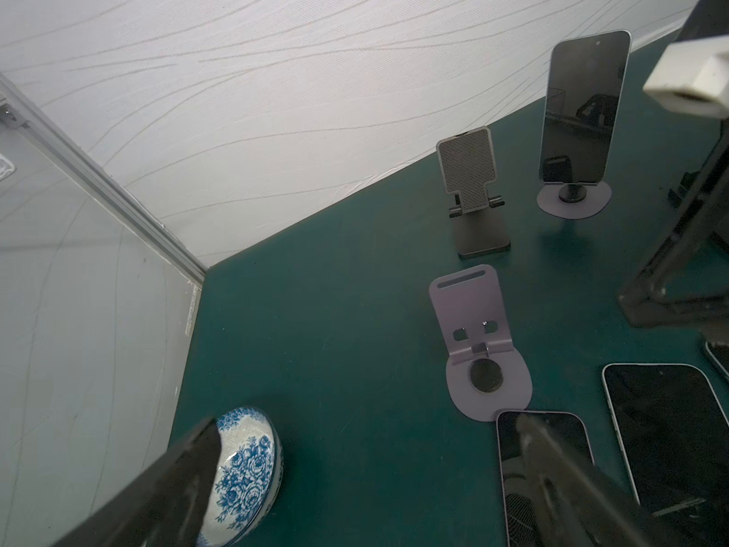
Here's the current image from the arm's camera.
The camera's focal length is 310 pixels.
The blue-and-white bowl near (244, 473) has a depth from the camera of 0.358 metres.
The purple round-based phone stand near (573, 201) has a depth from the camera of 0.410 metres.
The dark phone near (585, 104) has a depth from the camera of 0.332 metres.
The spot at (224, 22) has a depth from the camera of 0.441 metres.
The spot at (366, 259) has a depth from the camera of 0.509 metres.
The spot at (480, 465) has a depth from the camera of 0.285 metres.
